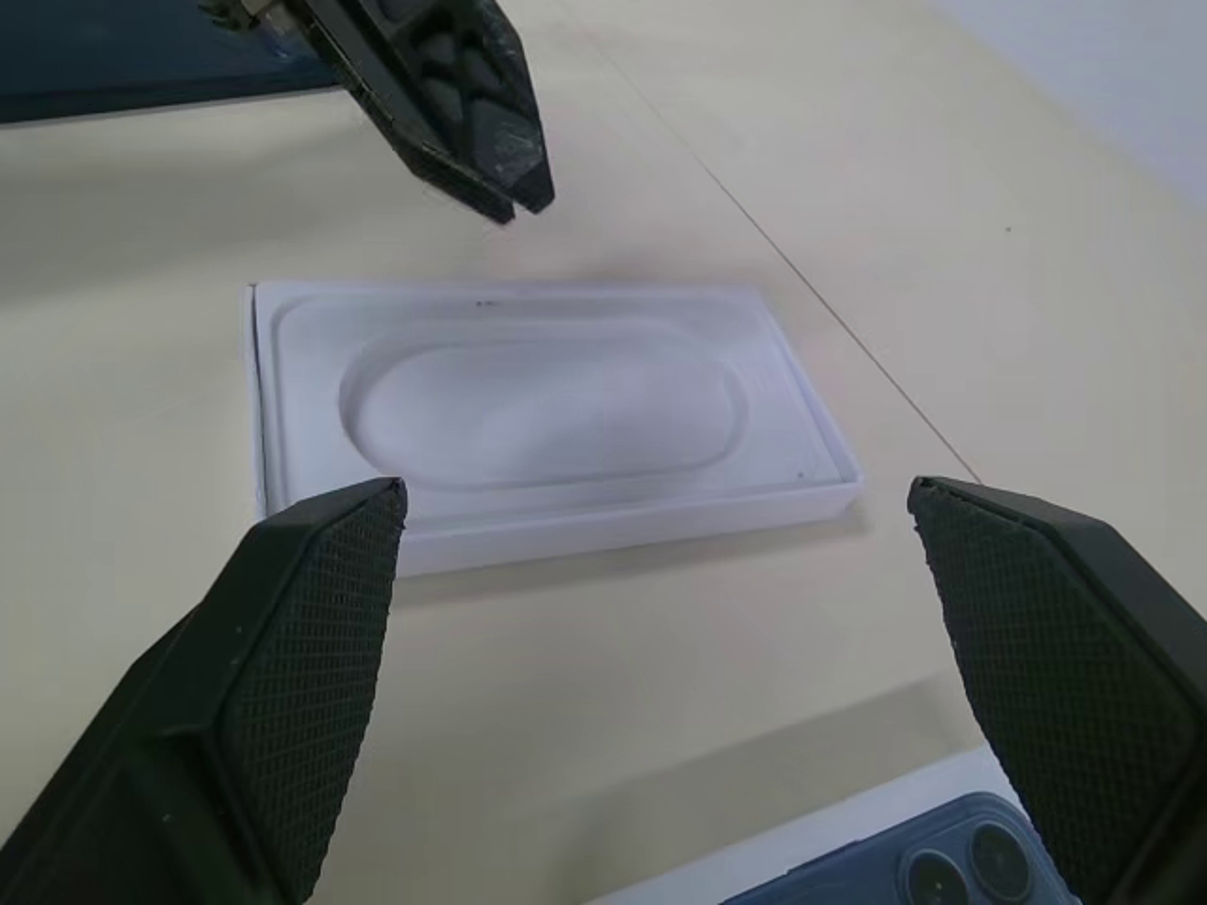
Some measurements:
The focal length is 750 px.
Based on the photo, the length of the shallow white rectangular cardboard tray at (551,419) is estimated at 18.1 centimetres.
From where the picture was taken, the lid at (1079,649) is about 6.8 centimetres away.
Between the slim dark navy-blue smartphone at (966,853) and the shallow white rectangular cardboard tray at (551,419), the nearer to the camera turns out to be the slim dark navy-blue smartphone.
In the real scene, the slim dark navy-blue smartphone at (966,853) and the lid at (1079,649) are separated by 11.7 centimetres, point to point.
